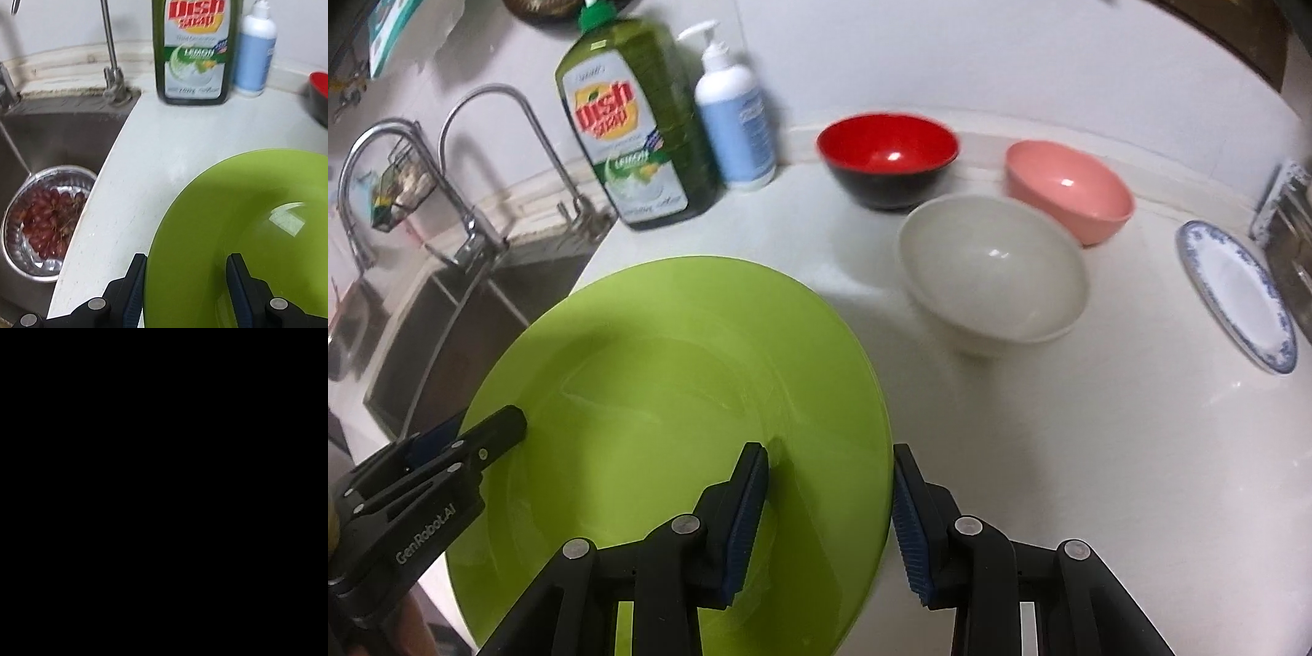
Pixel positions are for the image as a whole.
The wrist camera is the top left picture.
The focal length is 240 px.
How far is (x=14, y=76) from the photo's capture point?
455 mm

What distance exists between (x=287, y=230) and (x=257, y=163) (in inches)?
1.87

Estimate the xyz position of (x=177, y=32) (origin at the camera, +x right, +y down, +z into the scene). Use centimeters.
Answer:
(1.2, -15.4, 24.4)

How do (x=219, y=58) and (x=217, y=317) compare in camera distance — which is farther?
(x=219, y=58)

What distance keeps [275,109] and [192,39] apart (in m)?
0.169

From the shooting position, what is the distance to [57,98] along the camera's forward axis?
1.332 feet

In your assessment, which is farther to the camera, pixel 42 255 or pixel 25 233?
pixel 25 233

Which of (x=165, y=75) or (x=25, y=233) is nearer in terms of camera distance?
(x=165, y=75)

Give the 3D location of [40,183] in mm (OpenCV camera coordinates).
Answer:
(-254, 31, 436)

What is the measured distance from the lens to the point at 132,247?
0.195 meters

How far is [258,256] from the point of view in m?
0.119

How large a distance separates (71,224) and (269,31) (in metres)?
0.415

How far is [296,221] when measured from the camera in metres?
0.132

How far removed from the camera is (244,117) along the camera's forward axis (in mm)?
312

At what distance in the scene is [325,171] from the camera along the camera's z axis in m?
0.141

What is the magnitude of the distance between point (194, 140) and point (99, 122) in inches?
6.85

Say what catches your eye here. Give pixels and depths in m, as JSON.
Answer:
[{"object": "green plate", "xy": [290, 245], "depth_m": 0.122}]

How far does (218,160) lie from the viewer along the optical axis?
258 mm
